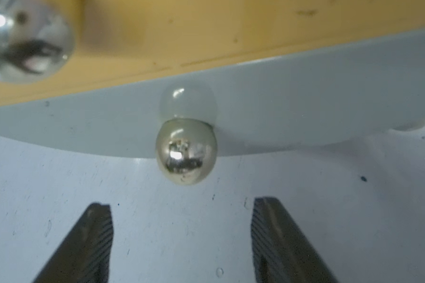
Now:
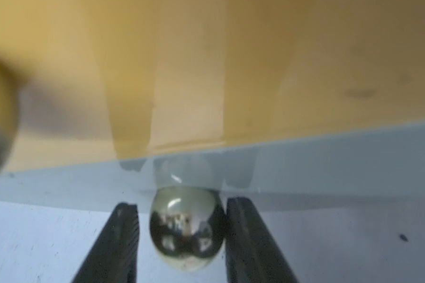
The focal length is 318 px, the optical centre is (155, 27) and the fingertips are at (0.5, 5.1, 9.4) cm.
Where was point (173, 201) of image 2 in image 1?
[176, 131]
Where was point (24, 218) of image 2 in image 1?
[36, 172]
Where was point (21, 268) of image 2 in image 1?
[33, 214]
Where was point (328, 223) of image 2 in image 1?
[302, 167]
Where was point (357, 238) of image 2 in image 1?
[326, 180]
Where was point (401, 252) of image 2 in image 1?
[362, 193]
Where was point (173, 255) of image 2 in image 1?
[174, 169]
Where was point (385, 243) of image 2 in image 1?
[350, 184]
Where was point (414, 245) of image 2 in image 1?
[372, 187]
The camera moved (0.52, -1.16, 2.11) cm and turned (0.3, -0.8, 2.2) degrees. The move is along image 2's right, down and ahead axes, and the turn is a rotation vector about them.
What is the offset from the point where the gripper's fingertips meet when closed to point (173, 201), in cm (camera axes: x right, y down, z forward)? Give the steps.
In image 1: (176, 131)
Lens distortion: small
With the camera's turn undone = (176, 131) rotated by (-0.3, 0.8, -2.2) degrees = (185, 132)
Parallax in y = 132 - 201 = -69 px
Pixels from centre = 132 - 27 = 105 px
Depth = (focal length * move down - pixels from centre * move ahead) / parallax = (318 * (-1.16) - 105 * 2.11) / (-69) = (-368.88 - 221.55) / (-69) = -590.43 / (-69) = 8.6 cm
Right of the camera: about 0.5 cm
Down from the camera: about 4.4 cm
Offset = (right, down, depth) - fingertips = (0.5, 4.4, 8.6) - (0.5, 5.1, 9.4) = (0.0, -0.7, -0.8) cm
Between the fingers? maybe
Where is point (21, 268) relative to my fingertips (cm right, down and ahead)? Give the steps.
In image 1: (33, 214)
Lens distortion: small
With the camera's turn undone = (33, 214) rotated by (-0.3, 0.8, -2.2) degrees = (45, 220)
Parallax in y = 220 - 268 = -48 px
Pixels from centre = 220 - 27 = 193 px
Depth = (focal length * move down - pixels from centre * move ahead) / parallax = (318 * (-1.16) - 193 * 2.11) / (-48) = (-368.88 - 407.23) / (-48) = -776.11 / (-48) = 16.2 cm
Right of the camera: about -6.9 cm
Down from the camera: about 11.5 cm
Offset = (right, down, depth) - fingertips = (-6.9, 11.5, 16.2) - (0.5, 5.1, 9.4) = (-7.4, 6.4, 6.8) cm
Between the fingers? no
